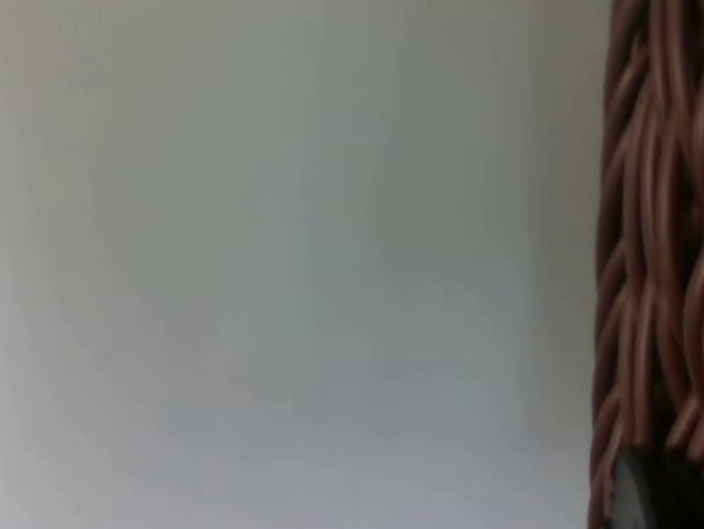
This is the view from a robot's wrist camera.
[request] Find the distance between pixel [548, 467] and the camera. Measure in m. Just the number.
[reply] 0.313
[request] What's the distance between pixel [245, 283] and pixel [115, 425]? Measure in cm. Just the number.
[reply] 5.7
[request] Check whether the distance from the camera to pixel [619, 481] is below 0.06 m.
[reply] no
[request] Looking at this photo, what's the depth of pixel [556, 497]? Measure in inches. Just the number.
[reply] 12.4
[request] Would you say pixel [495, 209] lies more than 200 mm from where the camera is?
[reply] yes
